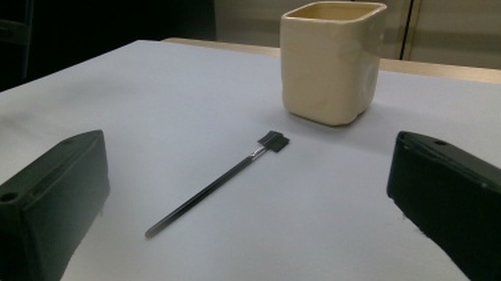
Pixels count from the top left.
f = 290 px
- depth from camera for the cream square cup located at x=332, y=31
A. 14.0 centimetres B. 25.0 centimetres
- B
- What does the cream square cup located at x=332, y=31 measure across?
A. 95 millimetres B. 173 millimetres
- A
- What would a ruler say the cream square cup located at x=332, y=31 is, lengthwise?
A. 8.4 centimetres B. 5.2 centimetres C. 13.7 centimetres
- C
